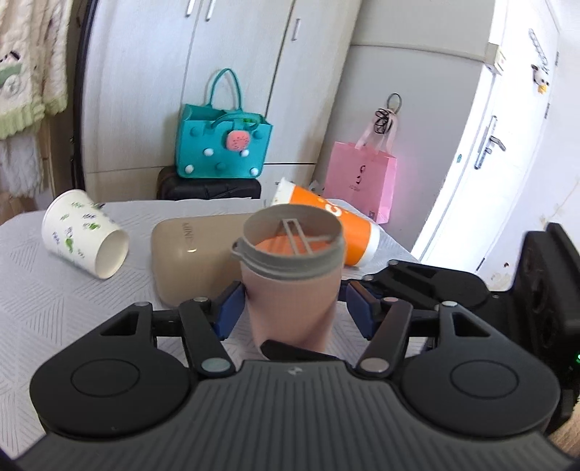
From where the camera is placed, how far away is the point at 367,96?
1033 mm

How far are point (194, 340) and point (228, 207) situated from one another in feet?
1.091

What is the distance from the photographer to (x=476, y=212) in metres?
1.015

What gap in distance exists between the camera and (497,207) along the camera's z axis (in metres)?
1.118

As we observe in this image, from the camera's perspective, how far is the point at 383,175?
90.7 cm

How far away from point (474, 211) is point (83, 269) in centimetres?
128.2

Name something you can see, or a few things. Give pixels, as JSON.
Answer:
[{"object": "tabletop", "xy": [54, 308]}]

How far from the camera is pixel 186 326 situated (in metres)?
0.080

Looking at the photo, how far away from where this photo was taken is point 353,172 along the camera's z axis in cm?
103.9

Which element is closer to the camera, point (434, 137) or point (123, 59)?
point (123, 59)

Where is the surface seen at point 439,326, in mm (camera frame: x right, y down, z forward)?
(50, 34, 77)

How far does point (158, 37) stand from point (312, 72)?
0.649m

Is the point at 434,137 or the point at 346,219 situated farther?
the point at 434,137

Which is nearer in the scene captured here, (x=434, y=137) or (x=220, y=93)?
(x=434, y=137)

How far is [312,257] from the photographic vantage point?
121mm

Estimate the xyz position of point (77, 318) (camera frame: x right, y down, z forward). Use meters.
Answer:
(-0.184, 0.080, 0.166)

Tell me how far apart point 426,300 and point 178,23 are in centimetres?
96.2

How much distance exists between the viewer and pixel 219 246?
20.4cm
